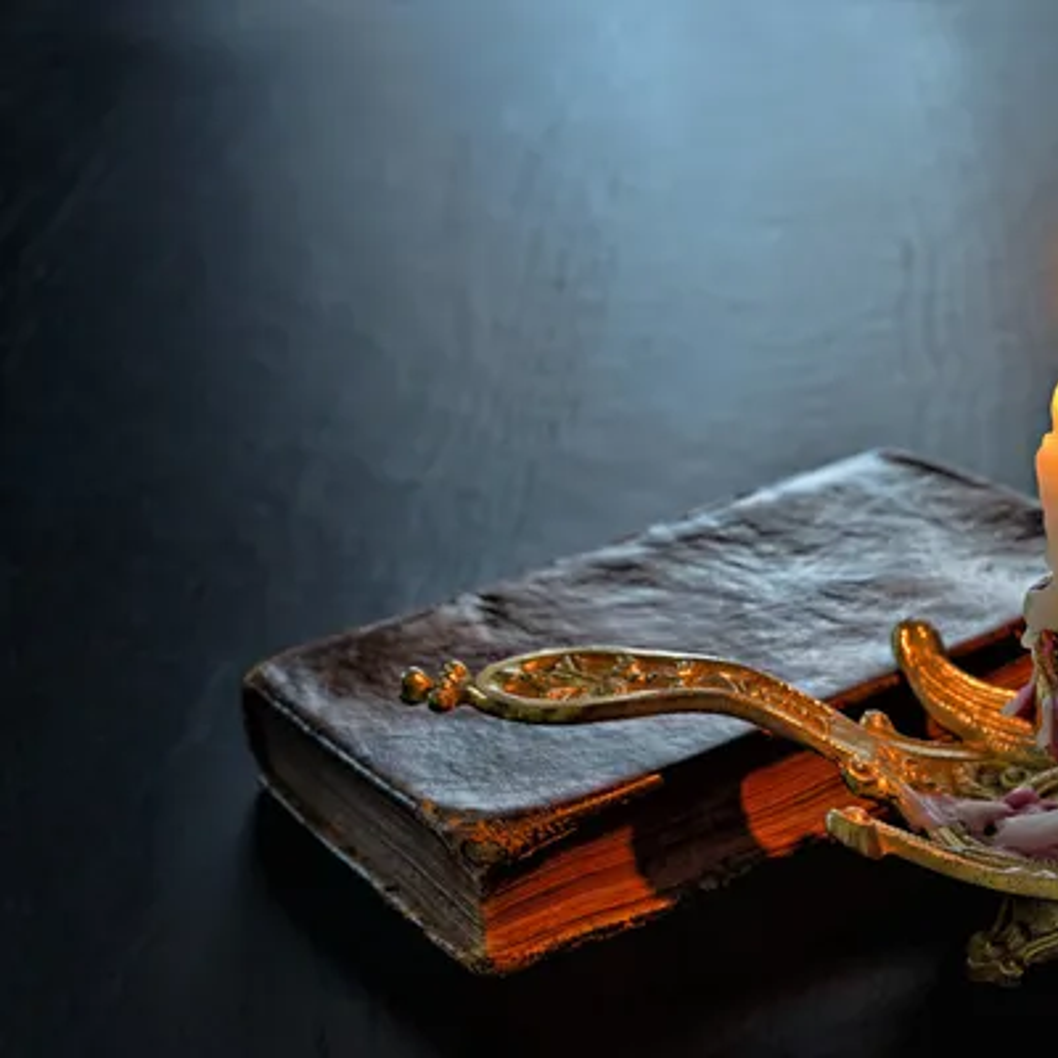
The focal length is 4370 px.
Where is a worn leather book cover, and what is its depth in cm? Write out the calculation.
Position in the image: (641, 778)
Edges: (324, 842), (1038, 525)
Span in pixels = √((1038 - 324)² + (842 - 525)²) = 781 px
Actual span ≈ 15.6 cm
Distance from the camera = focal length · actual span / span in pixels = 4370 · 15.6 / 781 = 87.3 cm
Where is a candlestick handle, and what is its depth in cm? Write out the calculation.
Position in the image: (683, 694)
Edges: (408, 673), (990, 757)
Span in pixels = √((990 - 408)² + (757 - 673)²) = 588 px
Actual span ≈ 10.9 cm
Distance from the camera = focal length · actual span / span in pixels = 4370 · 10.9 / 588 = 81.0 cm
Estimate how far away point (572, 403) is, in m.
1.108
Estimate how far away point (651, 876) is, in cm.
84.3
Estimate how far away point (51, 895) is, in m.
0.878
